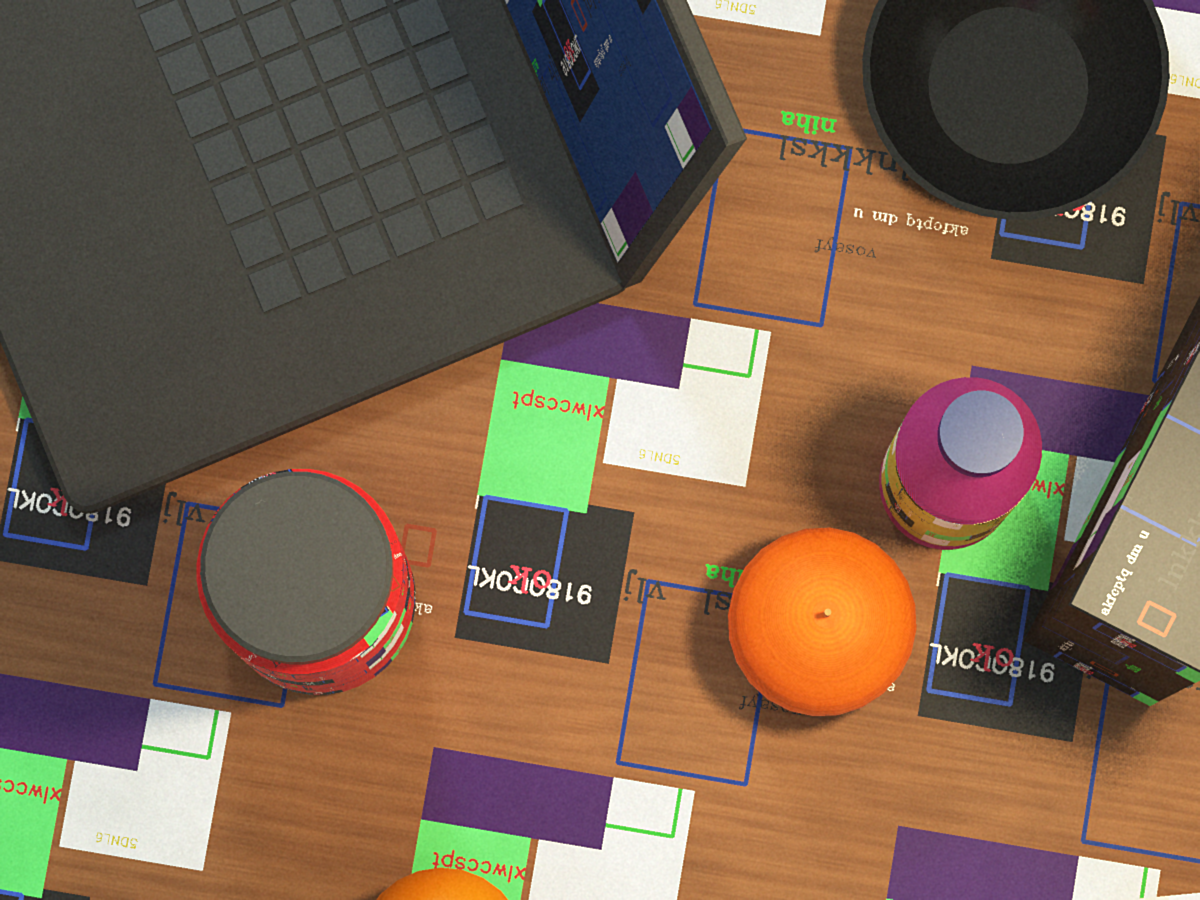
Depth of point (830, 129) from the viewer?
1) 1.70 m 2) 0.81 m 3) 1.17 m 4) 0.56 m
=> 1
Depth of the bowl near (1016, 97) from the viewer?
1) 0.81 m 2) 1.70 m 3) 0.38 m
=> 2
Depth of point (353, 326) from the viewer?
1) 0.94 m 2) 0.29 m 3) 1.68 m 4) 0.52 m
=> 3
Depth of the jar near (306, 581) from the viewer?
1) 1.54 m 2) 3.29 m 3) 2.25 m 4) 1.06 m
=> 1
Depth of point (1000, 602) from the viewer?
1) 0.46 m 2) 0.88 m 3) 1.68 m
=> 3
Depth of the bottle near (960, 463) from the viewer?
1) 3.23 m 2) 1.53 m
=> 2
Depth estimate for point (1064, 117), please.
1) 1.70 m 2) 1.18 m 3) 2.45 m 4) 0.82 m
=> 1
